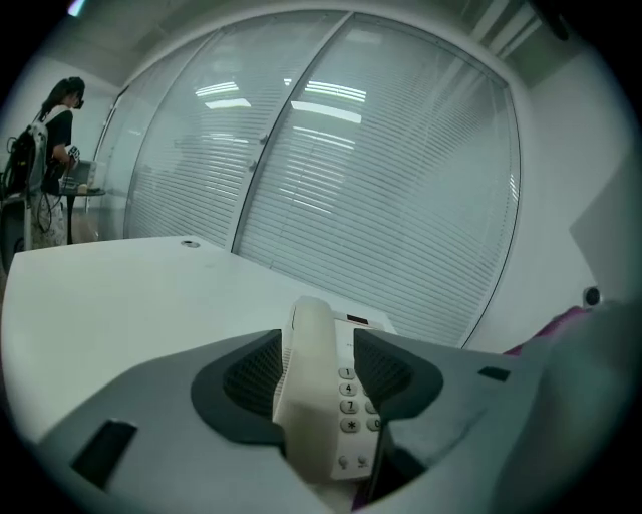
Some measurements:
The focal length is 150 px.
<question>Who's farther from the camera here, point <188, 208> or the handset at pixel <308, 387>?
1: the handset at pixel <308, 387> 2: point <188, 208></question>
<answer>2: point <188, 208></answer>
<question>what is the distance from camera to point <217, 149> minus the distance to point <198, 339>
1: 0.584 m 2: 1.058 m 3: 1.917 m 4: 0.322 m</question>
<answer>4: 0.322 m</answer>
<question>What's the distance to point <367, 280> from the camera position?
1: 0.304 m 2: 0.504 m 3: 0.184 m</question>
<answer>2: 0.504 m</answer>
